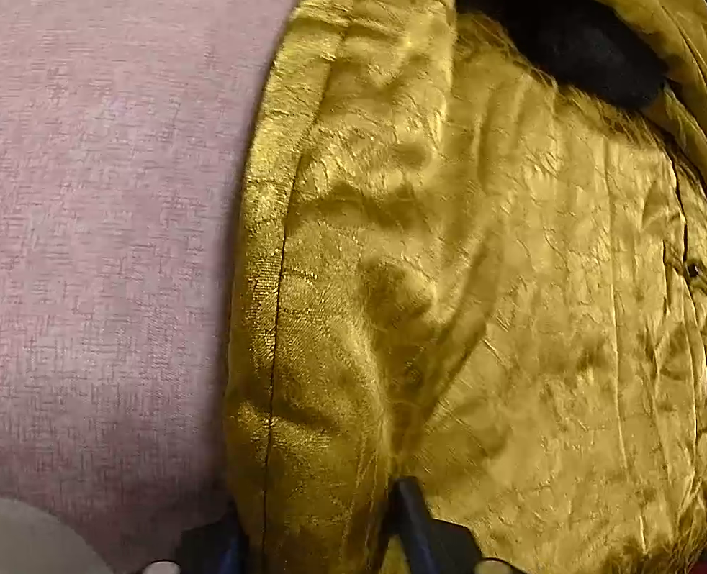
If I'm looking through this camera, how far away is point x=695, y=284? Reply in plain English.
22.2 cm, roughly.
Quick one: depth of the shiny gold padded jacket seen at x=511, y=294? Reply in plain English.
Somewhere near 14.5 cm.
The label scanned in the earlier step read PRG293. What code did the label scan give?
PRG293
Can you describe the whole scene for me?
A shiny, wrinkled gold piece of fabric that looks like a padded garment fills the middle and right of the view, with a dark patch near the top. To its left is a plain pinkish woven surface. Two dark gripper fingers reach in from the bottom edge, on either side of a fold of the gold fabric.
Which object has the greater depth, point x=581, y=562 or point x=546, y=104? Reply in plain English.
Point x=546, y=104.
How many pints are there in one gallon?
8 pints
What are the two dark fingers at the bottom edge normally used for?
They are used to grip and hold things.
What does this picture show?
It shows a close view of shiny gold, crinkled fabric beside a pinkish surface, with a gripper at the bottom.
